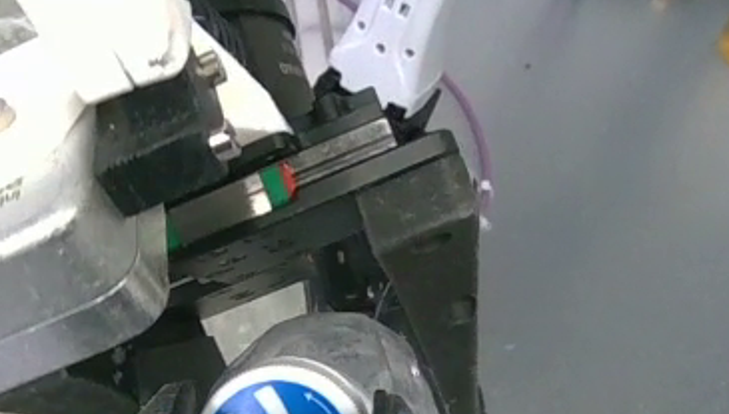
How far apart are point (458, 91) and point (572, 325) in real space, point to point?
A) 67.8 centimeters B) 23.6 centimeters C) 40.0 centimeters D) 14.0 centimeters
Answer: B
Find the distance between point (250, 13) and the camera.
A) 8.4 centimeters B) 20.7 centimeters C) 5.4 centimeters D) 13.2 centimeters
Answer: B
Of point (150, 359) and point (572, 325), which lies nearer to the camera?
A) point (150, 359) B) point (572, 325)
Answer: A
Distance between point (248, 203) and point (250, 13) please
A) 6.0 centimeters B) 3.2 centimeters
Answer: A
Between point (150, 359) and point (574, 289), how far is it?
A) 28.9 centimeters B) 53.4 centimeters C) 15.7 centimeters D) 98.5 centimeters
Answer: B
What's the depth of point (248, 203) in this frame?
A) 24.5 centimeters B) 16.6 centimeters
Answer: B
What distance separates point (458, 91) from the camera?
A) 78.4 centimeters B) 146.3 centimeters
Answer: A
